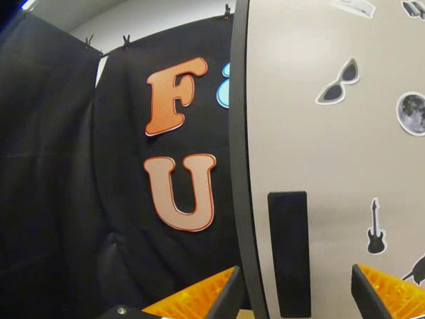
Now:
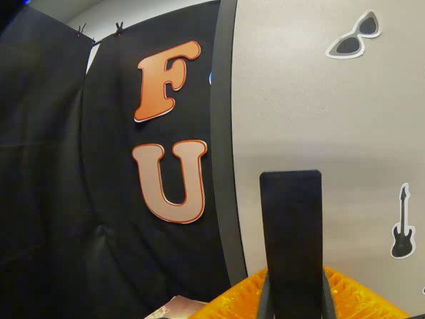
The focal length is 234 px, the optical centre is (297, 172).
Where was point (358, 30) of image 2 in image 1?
[341, 77]
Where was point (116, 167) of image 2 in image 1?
[127, 177]
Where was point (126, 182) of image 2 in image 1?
[138, 192]
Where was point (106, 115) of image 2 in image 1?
[117, 128]
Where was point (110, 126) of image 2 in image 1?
[121, 139]
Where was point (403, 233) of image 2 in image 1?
[375, 235]
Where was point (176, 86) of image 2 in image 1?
[185, 102]
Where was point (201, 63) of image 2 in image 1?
[207, 79]
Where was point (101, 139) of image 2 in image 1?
[113, 150]
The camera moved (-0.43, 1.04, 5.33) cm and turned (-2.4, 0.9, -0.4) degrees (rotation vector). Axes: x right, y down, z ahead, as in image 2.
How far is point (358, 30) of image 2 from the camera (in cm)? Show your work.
Match in image 1: (341, 77)
Lens distortion: too large to triangulate
Depth ≈ 14.0 cm
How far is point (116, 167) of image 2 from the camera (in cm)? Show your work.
Match in image 1: (127, 177)
Lens distortion: too large to triangulate
Depth ≈ 65.4 cm
